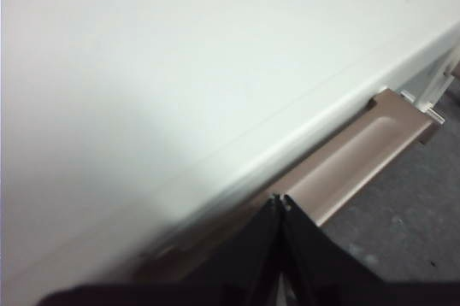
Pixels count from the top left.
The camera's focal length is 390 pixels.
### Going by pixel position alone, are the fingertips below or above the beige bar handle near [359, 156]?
The fingertips appear below the beige bar handle near [359, 156] in the frame.

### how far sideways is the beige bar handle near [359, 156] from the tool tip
Should be 3 cm right.

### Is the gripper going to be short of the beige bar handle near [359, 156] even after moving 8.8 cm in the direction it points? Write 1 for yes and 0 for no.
0

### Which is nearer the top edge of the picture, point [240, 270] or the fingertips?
The fingertips are nearer the top of the picture than point [240, 270].

